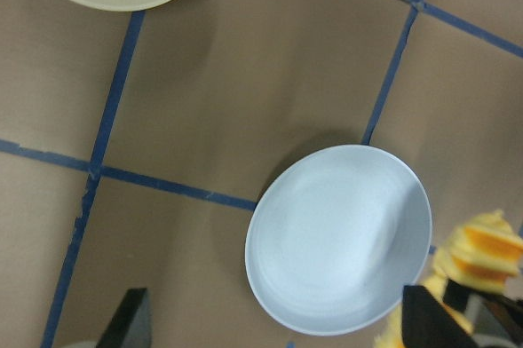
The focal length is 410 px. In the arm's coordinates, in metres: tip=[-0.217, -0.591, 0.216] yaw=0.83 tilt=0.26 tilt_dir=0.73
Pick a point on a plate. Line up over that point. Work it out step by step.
Plate: at (337, 243)
Going straight down, the gripper lands at: (193, 177)
Error right in the image ≈ 0.148 m
Error up in the image ≈ -0.082 m
Image right, in the arm's axes = (cos(yaw), sin(yaw)) = (cos(0.83), sin(0.83)) = (0.675, 0.738)
Image up, in the arm's axes = (-sin(yaw), cos(yaw)) = (-0.738, 0.675)
Move = error right × image right + error up × image up = 0.148 × (0.675, 0.738) + (-0.082) × (-0.738, 0.675) = (0.160, 0.054) m
Target = tip + move = (-0.217, -0.591) + (0.160, 0.054) = (-0.057, -0.537) m
Distance to move = √(0.160² + 0.054²) = 0.169 m
Already lined up (within 0.02 m)? 0.169 ≥ 0.02, so no
